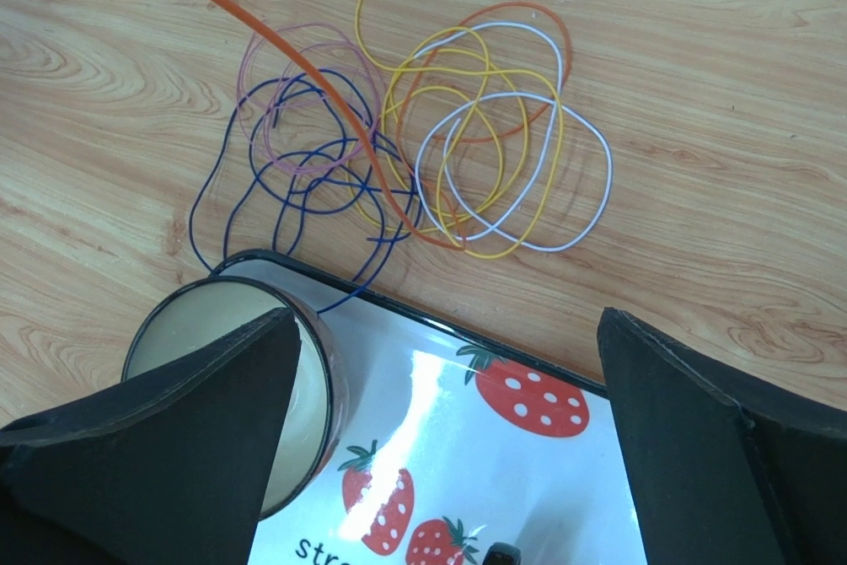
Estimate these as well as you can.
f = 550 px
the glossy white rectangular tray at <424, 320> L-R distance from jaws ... left: 1.4cm
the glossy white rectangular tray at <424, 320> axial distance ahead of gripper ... 9.2cm
